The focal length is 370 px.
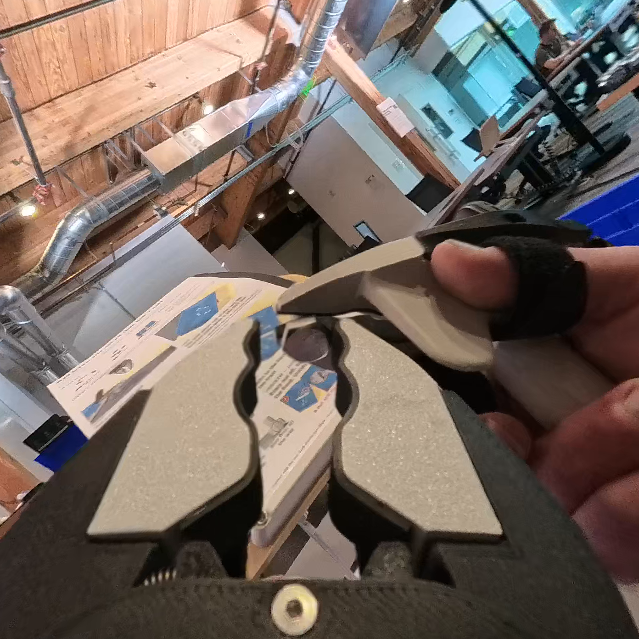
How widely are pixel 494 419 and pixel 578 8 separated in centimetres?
700.6

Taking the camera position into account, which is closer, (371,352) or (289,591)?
(289,591)

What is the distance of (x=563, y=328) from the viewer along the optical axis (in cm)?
12.4

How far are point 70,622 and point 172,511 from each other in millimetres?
19

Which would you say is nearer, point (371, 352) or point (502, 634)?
point (502, 634)

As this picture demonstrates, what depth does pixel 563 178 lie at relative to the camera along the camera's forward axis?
354.0 centimetres

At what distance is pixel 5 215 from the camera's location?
2.562 meters

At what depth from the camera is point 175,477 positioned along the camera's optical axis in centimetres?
6.7

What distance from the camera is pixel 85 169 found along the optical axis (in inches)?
147.77

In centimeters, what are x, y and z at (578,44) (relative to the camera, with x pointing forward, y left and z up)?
(440.3, -272.7, 287.2)

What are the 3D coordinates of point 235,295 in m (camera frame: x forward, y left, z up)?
(0.501, 0.115, 0.030)

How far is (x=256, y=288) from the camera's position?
1.636 ft

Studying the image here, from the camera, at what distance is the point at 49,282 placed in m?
3.162

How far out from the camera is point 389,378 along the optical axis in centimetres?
9.7

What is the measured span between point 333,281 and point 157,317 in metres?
0.498

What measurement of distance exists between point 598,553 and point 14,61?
11.944 feet

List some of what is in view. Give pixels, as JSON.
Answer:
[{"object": "wooden board", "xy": [278, 552]}]
